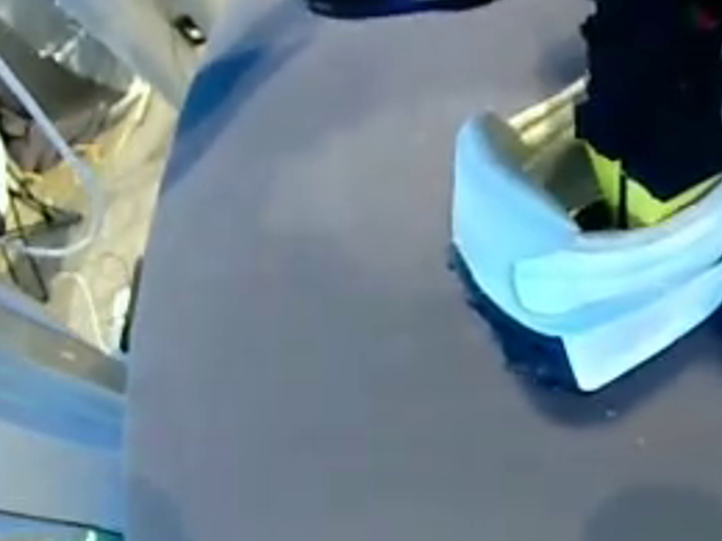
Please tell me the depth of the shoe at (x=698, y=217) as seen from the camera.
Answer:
14.8 cm
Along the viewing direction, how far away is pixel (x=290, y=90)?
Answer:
44.0 cm
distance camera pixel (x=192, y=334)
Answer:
37.0 cm
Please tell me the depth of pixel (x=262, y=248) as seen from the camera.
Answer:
37.0 cm
